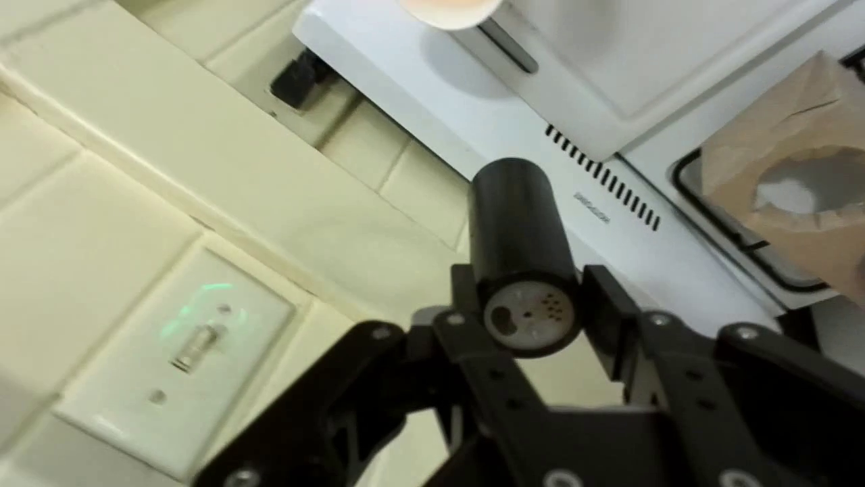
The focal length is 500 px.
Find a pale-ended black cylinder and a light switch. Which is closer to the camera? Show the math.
Pale-ended black cylinder: pixel (524, 269), depth ≈ 15.2 cm
Light switch: pixel (149, 398), depth ≈ 29.2 cm
Compare the depths: 15.2 < 29.2
Closer: pale-ended black cylinder
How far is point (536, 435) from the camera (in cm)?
7.8
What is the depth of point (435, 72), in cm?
42.5
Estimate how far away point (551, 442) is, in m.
0.077
